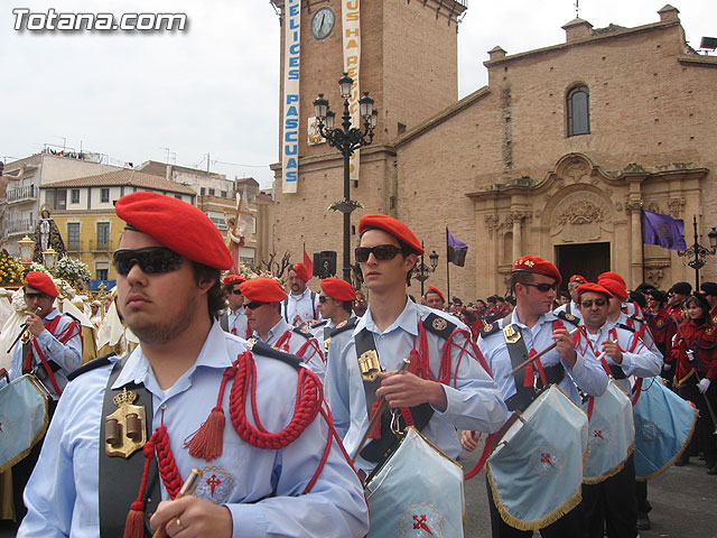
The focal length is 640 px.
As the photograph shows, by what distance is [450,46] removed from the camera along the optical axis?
3641 cm

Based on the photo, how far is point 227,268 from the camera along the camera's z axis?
216 cm

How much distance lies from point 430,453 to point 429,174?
27496mm

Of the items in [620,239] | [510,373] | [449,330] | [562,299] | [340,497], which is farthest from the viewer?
[620,239]

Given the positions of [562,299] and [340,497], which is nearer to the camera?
[340,497]

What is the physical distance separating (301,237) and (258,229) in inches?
158

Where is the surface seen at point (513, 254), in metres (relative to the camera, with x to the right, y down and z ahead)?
(6.48, -0.59, 26.66)

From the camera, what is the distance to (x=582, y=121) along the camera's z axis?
2633 centimetres

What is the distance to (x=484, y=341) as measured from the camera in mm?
4812

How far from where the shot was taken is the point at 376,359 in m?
3.24

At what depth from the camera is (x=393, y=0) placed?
105ft

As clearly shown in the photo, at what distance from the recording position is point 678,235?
21.8 meters

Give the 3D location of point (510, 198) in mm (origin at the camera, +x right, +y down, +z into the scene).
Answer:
(6421, -2962, 26984)

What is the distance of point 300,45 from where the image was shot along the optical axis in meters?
34.0

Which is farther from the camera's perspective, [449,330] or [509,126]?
[509,126]

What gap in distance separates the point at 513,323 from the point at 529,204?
23.1 metres

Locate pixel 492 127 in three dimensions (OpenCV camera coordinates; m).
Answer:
(5.93, -6.28, 28.25)

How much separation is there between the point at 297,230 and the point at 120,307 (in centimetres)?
3133

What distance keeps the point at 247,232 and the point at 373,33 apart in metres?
35.4

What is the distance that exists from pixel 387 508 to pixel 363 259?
1298mm

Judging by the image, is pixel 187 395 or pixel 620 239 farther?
pixel 620 239

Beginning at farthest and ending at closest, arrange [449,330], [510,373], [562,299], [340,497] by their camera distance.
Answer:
[562,299]
[510,373]
[449,330]
[340,497]

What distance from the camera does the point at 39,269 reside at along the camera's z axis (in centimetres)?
920
